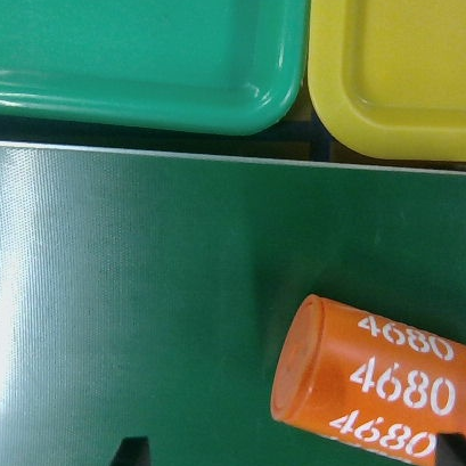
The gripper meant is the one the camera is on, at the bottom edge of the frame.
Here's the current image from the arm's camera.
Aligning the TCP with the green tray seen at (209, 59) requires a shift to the left.
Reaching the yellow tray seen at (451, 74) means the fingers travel 8cm right, 14cm up and 11cm forward.
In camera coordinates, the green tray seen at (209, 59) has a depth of 25cm.
